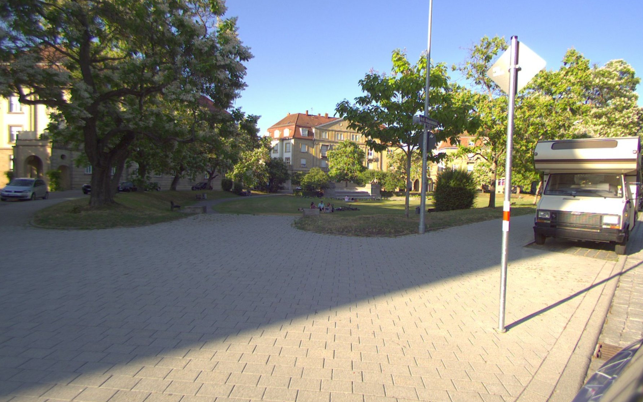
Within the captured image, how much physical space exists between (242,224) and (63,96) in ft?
25.0

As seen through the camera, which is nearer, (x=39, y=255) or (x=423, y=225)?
(x=39, y=255)

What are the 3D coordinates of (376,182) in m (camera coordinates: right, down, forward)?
(11.90, -3.83, 78.30)

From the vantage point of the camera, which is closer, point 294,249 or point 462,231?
point 294,249

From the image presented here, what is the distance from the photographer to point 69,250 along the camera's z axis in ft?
22.7

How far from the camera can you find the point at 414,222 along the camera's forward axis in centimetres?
1181

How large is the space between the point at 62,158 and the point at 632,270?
198 ft

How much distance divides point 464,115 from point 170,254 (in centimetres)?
955

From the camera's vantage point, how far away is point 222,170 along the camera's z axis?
50316 mm

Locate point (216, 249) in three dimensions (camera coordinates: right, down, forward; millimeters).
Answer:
(-2153, 943, 7360)

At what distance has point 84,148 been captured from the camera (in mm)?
14130

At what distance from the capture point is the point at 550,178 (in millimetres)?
10109

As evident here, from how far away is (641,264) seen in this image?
7.58m

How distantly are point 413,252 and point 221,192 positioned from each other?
50.0m

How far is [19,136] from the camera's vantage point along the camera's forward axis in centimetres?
4693

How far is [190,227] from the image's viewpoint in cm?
1004

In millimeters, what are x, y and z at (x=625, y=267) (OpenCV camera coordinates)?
(5993, 1252, 7151)

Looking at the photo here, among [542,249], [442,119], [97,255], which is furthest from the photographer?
[442,119]

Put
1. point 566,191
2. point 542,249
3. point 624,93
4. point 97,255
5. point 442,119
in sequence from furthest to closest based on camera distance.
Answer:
1. point 624,93
2. point 442,119
3. point 566,191
4. point 542,249
5. point 97,255

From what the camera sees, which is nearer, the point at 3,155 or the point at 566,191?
the point at 566,191

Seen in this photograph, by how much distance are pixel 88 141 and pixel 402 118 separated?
12.0 metres

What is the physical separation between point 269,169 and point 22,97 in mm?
51877

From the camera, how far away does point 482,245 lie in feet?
29.1
